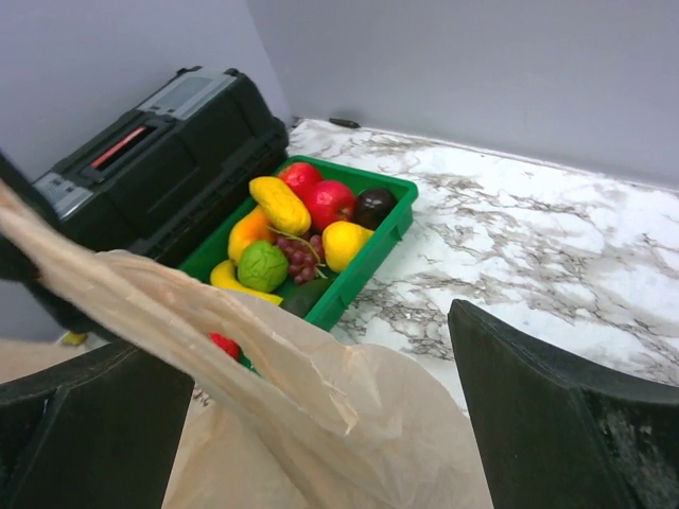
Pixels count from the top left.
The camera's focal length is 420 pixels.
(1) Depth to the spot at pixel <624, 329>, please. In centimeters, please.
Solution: 41.7 cm.
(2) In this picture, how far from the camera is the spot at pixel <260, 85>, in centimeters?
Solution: About 84.4 cm from the camera.
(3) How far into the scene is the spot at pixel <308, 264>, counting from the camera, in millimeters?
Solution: Maybe 556 mm.
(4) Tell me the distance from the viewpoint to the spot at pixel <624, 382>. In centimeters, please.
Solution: Maybe 7.6 cm.
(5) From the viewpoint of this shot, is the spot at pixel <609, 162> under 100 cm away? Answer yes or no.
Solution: yes
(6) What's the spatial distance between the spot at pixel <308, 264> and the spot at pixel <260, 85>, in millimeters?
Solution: roughly 477 mm
